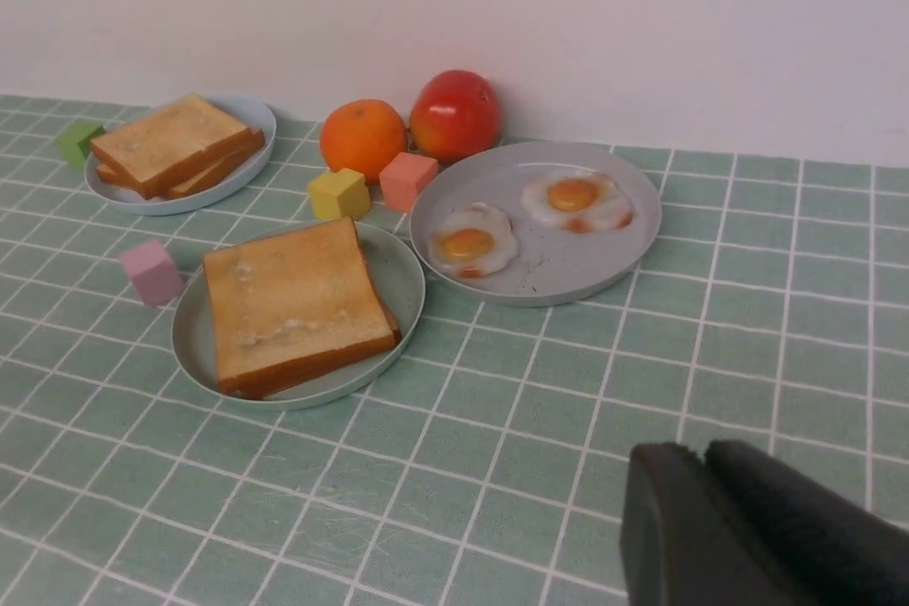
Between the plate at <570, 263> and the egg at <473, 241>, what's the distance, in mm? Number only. 74
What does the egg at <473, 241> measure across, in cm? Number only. 7
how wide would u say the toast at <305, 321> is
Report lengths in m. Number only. 0.11
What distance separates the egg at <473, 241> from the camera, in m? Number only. 0.58
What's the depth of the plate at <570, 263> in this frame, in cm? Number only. 56
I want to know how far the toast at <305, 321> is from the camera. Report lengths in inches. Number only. 20
